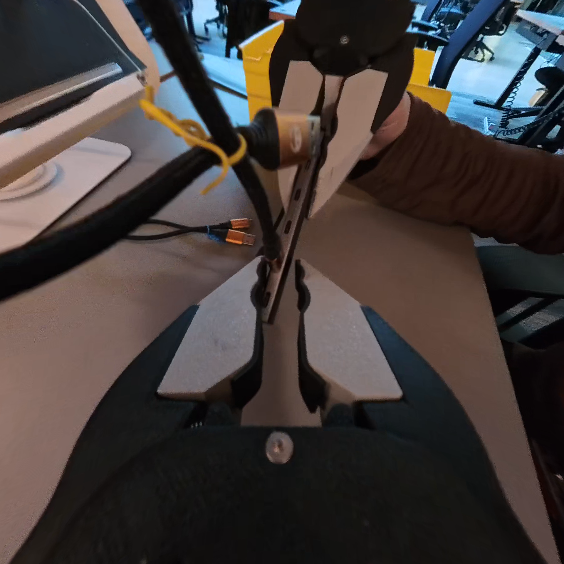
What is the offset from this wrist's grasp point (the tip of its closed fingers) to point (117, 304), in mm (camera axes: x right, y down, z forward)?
(-140, 34, 49)

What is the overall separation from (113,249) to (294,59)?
0.22 meters

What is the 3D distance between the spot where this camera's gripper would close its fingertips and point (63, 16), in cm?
29.3

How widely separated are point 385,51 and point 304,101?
0.06 meters

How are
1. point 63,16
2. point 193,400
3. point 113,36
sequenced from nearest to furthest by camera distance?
point 193,400 < point 63,16 < point 113,36

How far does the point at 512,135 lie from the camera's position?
2.42 m

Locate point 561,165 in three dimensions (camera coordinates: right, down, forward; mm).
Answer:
(299, -125, 253)

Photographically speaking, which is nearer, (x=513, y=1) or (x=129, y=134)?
(x=129, y=134)

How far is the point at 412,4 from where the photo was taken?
5.84 inches

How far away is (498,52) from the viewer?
13.434ft

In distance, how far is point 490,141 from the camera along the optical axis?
0.848ft

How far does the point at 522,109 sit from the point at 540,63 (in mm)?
1705

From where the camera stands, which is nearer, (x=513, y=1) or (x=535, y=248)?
(x=535, y=248)

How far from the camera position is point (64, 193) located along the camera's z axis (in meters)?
0.27

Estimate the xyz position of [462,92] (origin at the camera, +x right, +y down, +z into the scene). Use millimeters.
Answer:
(2438, -2565, 3195)

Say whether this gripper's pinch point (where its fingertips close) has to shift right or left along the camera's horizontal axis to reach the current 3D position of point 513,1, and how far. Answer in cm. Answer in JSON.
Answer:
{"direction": "right", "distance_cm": 365.9}

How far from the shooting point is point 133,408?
2.38 inches

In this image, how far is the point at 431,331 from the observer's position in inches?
8.48

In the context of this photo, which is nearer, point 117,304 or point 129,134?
point 117,304

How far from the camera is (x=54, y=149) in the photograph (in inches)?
7.31

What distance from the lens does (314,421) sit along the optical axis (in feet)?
0.54

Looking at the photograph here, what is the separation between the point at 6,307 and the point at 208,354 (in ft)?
0.76

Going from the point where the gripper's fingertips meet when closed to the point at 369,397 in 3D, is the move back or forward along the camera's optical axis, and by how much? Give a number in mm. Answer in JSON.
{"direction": "back", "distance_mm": 89}

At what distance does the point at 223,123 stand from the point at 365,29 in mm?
160

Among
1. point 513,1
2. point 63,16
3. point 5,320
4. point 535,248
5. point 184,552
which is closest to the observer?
point 184,552

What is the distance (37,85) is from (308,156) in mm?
244

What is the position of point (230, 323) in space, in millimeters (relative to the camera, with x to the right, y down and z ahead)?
(-19, 15, 86)
